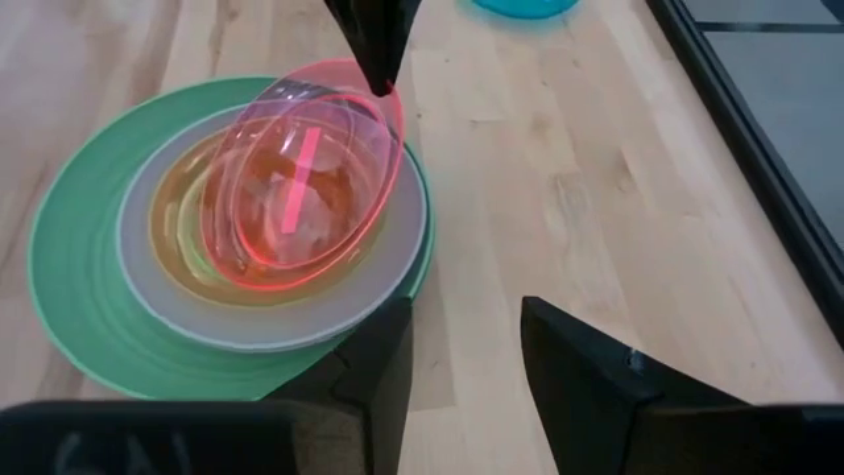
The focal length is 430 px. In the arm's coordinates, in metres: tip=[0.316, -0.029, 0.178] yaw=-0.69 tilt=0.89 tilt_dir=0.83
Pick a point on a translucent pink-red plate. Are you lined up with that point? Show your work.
Translucent pink-red plate: pixel (317, 172)
Going straight down, the gripper lands at: (422, 418)
Error right in the picture ~ -0.081 m
Error up in the picture ~ 0.161 m
Picture right, in the arm's axes = (cos(yaw), sin(yaw)) = (cos(-0.69), sin(-0.69)) = (0.771, -0.637)
Picture up, in the arm's axes = (-sin(yaw), cos(yaw)) = (0.637, 0.771)
Move = error right * picture right + error up * picture up = -0.081 * (0.771, -0.637) + 0.161 * (0.637, 0.771) = (0.040, 0.176) m
New position = tip + move = (0.316, -0.029) + (0.040, 0.176) = (0.356, 0.147) m
Length of the move = sqrt(0.040**2 + 0.176**2) = 0.180 m
Lined up (within 0.02 m)? 0.180 >= 0.02, so no
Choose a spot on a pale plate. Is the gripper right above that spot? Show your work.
Pale plate: pixel (383, 269)
Going straight down, the gripper lands at: (422, 418)
Error right in the picture ~ -0.029 m
Error up in the picture ~ 0.080 m
Picture right, in the arm's axes = (cos(yaw), sin(yaw)) = (cos(-0.69), sin(-0.69)) = (0.771, -0.637)
Picture up, in the arm's axes = (-sin(yaw), cos(yaw)) = (0.637, 0.771)
Move = error right * picture right + error up * picture up = -0.029 * (0.771, -0.637) + 0.080 * (0.637, 0.771) = (0.029, 0.080) m
New position = tip + move = (0.316, -0.029) + (0.029, 0.080) = (0.345, 0.051) m
Length of the move = sqrt(0.029**2 + 0.080**2) = 0.085 m
Lined up (within 0.02 m)? 0.085 >= 0.02, so no
